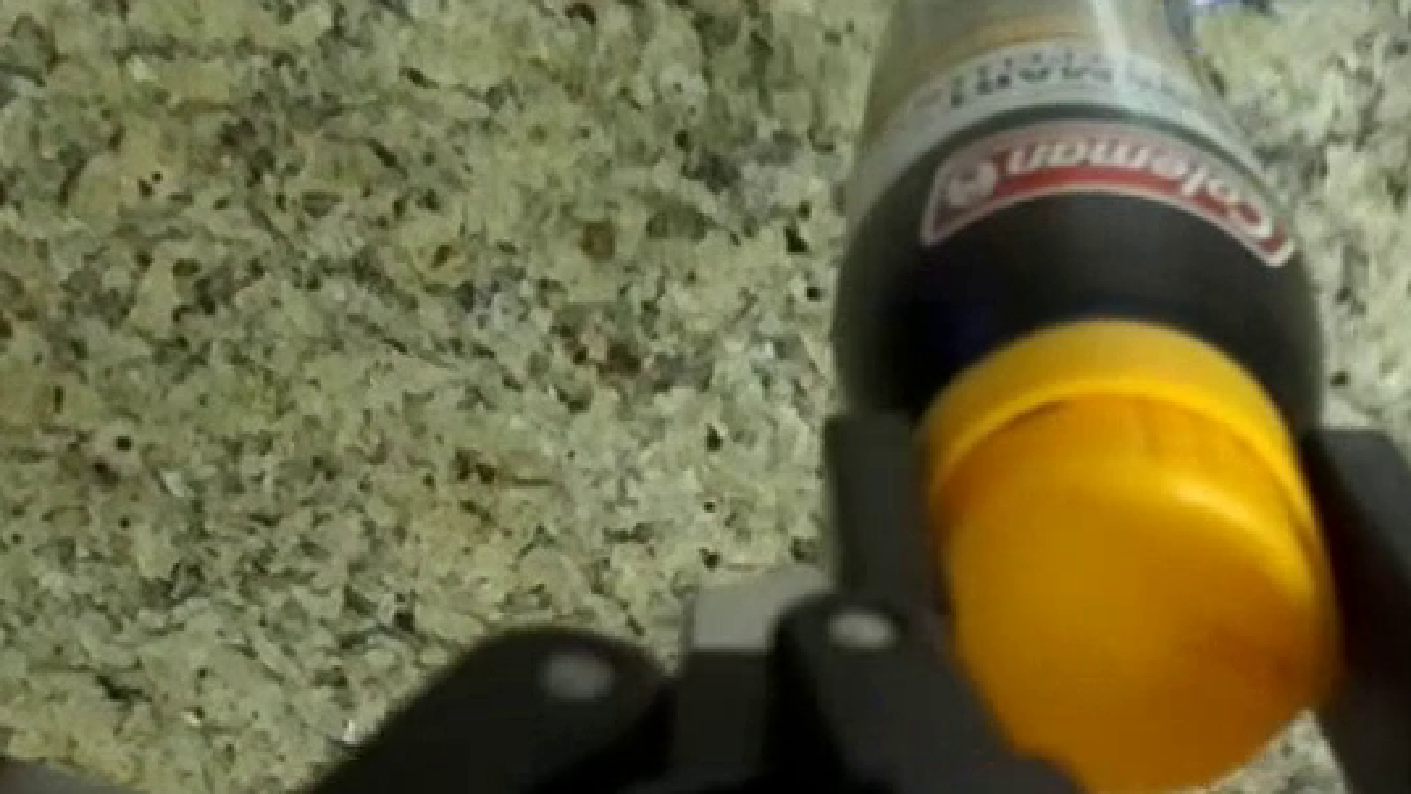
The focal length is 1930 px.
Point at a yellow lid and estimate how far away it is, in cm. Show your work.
Pixel: (1128, 535)
Edge pixels: (1083, 320), (1181, 789)
Size in pixels = sqrt((1181 - 1083)**2 + (789 - 320)**2) = 479 px
Actual size ~ 3.9 cm
Depth = focal length * actual size / size in pixels = 1930 * 3.9 / 479 = 15.7 cm
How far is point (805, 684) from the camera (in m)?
0.120
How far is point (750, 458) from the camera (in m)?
0.521
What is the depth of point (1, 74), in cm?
48.8
